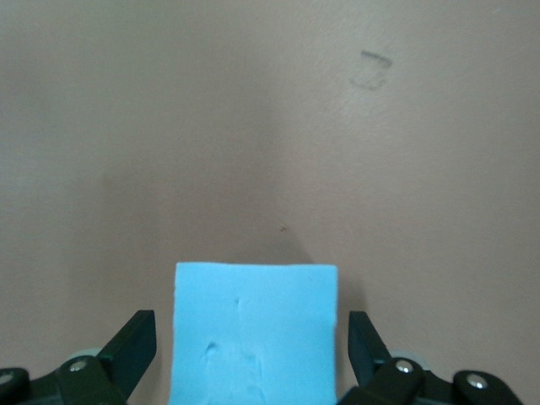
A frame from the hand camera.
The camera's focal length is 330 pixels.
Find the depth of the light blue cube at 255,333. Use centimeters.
Approximately 13.5 cm.
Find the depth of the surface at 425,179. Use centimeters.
Approximately 18.4 cm.
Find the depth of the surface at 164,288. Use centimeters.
Approximately 17.9 cm.
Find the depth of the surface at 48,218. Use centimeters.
Approximately 19.3 cm.
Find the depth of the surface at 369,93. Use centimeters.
Approximately 19.8 cm.
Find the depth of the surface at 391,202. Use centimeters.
Approximately 18.2 cm.
